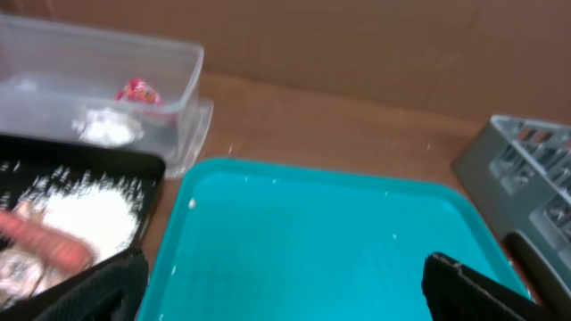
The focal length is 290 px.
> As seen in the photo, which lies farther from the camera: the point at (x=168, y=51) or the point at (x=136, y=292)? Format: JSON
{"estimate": "point at (x=168, y=51)"}
